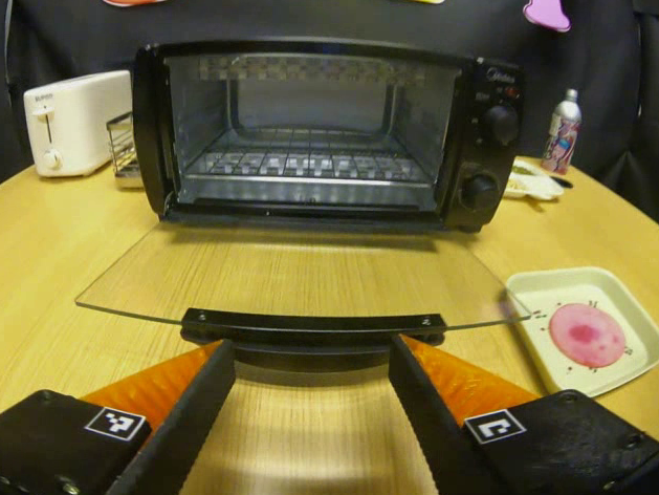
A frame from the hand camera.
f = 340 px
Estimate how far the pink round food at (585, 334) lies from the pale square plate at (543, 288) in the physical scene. 2.4 in
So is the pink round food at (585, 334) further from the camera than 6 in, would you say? Yep
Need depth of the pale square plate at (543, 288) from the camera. 9.4 in
